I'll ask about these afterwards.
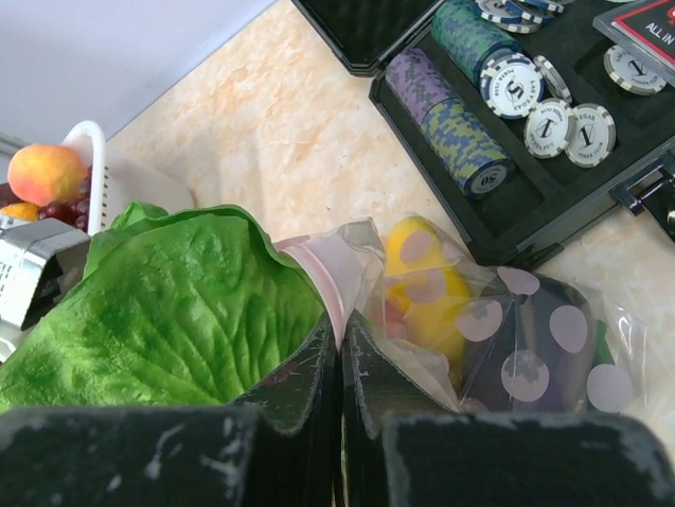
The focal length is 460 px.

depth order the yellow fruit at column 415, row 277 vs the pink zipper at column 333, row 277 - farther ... yellow fruit
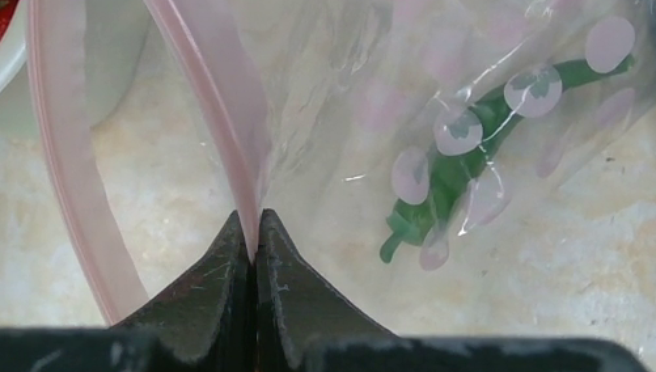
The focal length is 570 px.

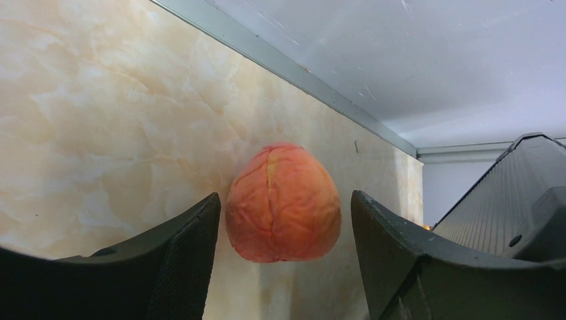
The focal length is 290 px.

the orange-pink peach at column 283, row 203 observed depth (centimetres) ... 12.5
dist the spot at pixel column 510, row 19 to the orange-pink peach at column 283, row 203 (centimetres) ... 21.3
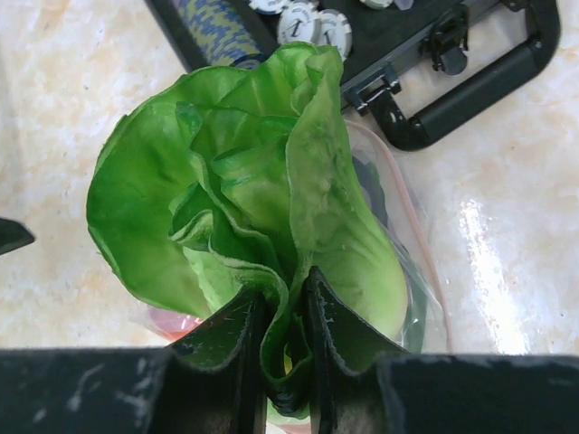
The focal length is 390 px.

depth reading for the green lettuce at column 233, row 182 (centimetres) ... 12.9
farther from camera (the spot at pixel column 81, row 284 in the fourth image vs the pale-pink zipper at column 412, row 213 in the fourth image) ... spot at pixel column 81, row 284 in the fourth image
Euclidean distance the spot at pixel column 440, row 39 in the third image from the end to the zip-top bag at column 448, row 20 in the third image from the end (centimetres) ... 1.3
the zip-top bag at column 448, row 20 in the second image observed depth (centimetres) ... 34.4
